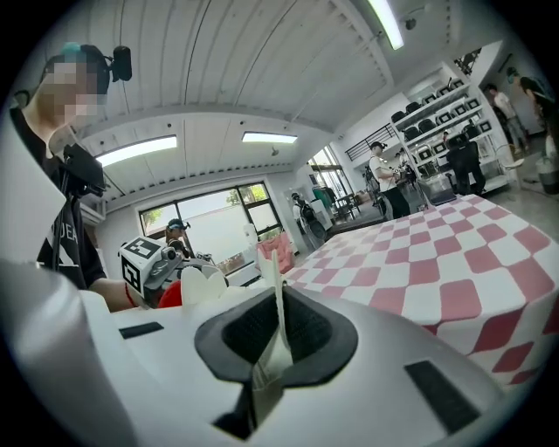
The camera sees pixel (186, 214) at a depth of 2934 millimeters.
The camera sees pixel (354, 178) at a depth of 6995 millimeters.
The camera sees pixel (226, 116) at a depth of 1577 millimeters.
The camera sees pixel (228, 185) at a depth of 3534 millimeters.
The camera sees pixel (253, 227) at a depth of 3207 millimeters.
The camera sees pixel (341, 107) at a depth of 2349 millimeters.
